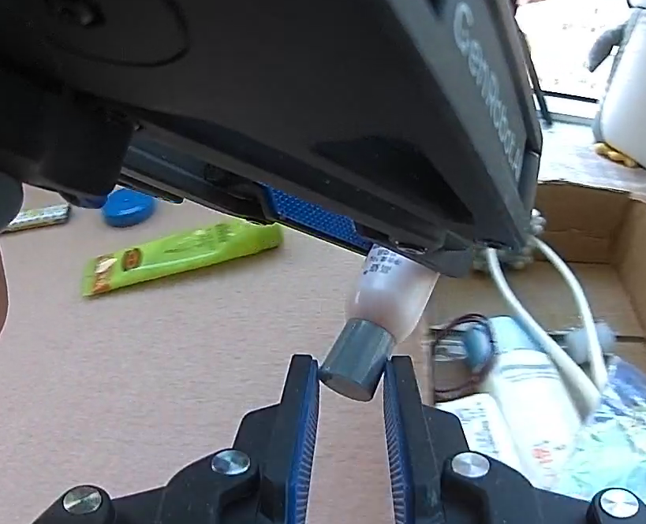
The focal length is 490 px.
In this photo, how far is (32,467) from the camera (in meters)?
0.205

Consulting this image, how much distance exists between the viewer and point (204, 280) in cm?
32.1

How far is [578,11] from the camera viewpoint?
477 millimetres

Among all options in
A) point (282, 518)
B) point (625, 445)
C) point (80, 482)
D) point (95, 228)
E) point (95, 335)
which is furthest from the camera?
point (95, 228)

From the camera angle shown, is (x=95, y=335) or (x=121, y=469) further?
(x=95, y=335)

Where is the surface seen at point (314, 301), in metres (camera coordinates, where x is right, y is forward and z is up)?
(-0.005, 0.305, -0.025)

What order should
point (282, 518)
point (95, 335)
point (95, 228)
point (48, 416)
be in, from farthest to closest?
point (95, 228) > point (95, 335) > point (48, 416) > point (282, 518)

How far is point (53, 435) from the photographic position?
22.2 centimetres

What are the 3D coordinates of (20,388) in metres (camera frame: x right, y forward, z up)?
(-0.181, 0.244, -0.077)

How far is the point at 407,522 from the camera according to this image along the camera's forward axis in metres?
0.067

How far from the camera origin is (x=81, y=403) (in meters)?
0.240

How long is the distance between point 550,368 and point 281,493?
0.586 feet

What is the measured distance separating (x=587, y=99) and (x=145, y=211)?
1.697ft

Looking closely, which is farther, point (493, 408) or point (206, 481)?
point (493, 408)

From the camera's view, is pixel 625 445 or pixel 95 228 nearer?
pixel 625 445

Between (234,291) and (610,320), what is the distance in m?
0.245

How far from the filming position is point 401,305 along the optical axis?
123 millimetres

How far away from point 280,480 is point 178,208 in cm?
34.7

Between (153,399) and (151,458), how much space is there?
37 millimetres

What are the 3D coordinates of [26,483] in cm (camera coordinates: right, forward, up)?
(-15.3, 19.7, -11.5)

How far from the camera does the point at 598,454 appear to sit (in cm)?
16.3

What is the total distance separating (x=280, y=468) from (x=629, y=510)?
0.192 ft

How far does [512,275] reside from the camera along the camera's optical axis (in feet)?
1.022
